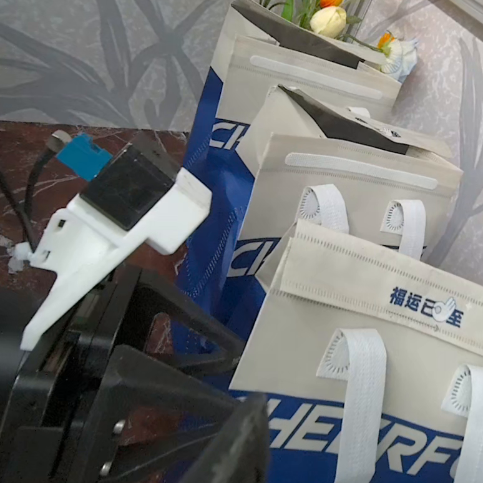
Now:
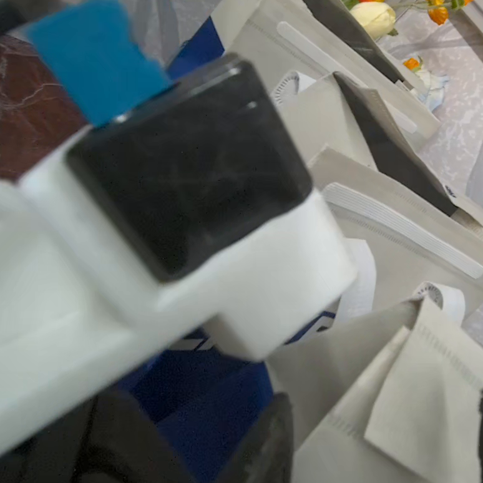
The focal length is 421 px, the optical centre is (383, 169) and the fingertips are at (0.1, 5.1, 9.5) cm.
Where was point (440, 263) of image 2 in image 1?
[397, 185]
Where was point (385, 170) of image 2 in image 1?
[331, 134]
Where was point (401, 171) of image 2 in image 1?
[347, 133]
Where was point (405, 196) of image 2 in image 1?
[350, 147]
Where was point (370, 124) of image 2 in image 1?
[310, 108]
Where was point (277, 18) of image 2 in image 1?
[248, 55]
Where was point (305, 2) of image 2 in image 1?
[268, 33]
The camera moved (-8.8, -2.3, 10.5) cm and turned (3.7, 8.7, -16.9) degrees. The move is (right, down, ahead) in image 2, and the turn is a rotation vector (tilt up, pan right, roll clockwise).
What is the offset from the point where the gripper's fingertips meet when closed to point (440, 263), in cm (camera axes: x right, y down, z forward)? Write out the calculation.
Same point in image 1: (397, 185)
Lens distortion: small
Corrected for the turn = (397, 185) rotated by (-3.7, -8.7, 16.9) degrees = (324, 206)
Parallax in x = 324 - 440 = -116 px
Pixels from centre = 324 - 383 = -59 px
Depth = (focal length × move right - pixels from centre × move ahead) / parallax = (421 × (-8.8) - (-59) × 10.5) / (-116) = (-3704.8 - (-619.5)) / (-116) = -3085.3 / (-116) = 26.6 cm
Right of the camera ≈ 3.6 cm
Down from the camera ≈ 5.5 cm
From the fingertips = (right, down, depth) - fingertips = (3.6, 5.5, 26.6) - (0.1, 5.1, 9.5) = (3.5, 0.4, 17.1) cm
Between the fingers? no
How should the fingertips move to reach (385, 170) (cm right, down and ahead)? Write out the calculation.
Same point in image 1: (331, 134)
Lens distortion: small
Corrected for the turn = (331, 134) rotated by (-3.7, -8.7, 16.9) degrees = (275, 137)
Parallax in x = 275 - 385 = -110 px
Pixels from centre = 275 - 383 = -108 px
Depth = (focal length × move right - pixels from centre × move ahead) / parallax = (421 × (-8.8) - (-108) × 10.5) / (-110) = (-3704.8 - (-1134)) / (-110) = -2570.8 / (-110) = 23.4 cm
Right of the camera = (x - centre x) × depth / focal length = (385 - 383) × 23.4 / 421 = 0.1 cm
Down from the camera = (y - centre y) × depth / focal length = (170 - 169) × 23.4 / 421 = 0.1 cm
From the fingertips = (right, down, depth) - fingertips = (0.1, 0.1, 23.4) - (0.1, 5.1, 9.5) = (0.0, -5.0, 13.9) cm
Between the fingers? no
